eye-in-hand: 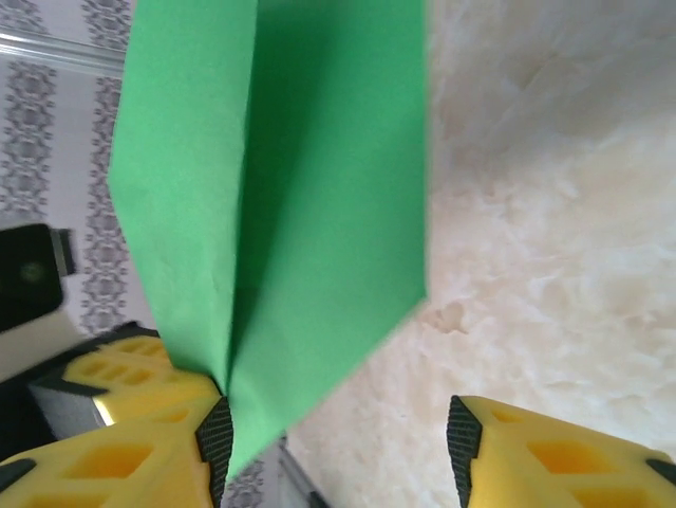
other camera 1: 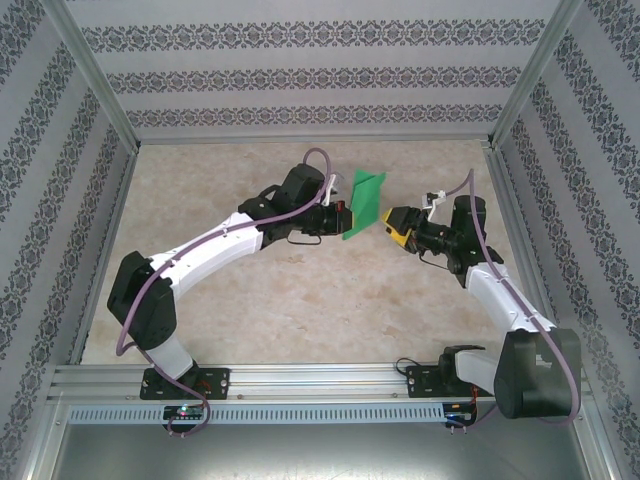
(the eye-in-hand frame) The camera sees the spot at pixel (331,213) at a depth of 120 millimetres.
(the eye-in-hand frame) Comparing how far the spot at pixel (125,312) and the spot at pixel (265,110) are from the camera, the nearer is the spot at pixel (265,110).
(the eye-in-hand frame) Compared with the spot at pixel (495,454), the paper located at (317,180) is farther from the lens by 52 millimetres.
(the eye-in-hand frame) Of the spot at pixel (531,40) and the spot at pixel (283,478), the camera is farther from the spot at pixel (283,478).
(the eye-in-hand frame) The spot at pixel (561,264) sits 255 millimetres from the camera.
